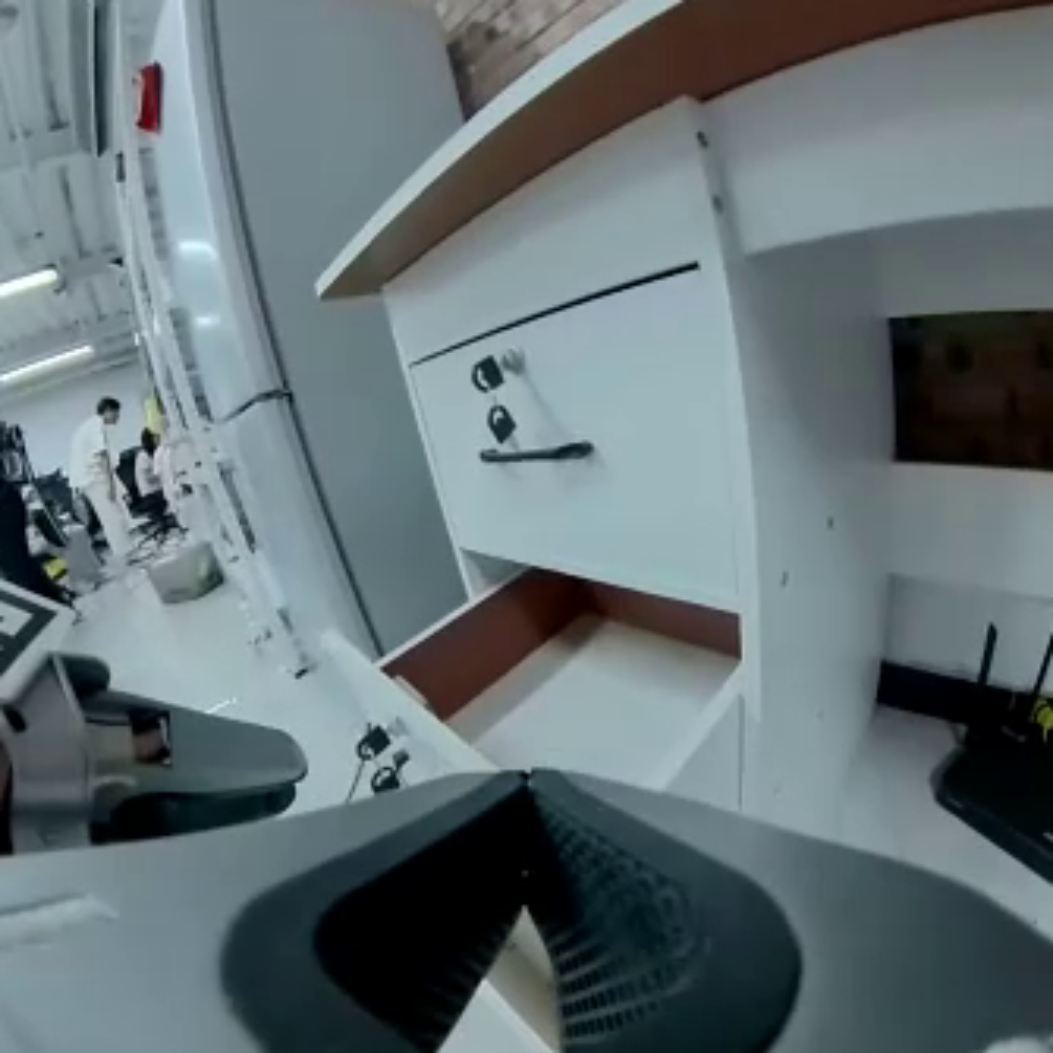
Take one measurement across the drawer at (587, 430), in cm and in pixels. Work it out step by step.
True span ≈ 18.1 cm
Edge pixels: (558, 312), (626, 586)
Span in pixels = √((626 − 558)² + (586 − 312)²) = 282 px
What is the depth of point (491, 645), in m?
0.491
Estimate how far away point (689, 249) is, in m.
0.195
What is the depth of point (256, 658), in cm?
133.0
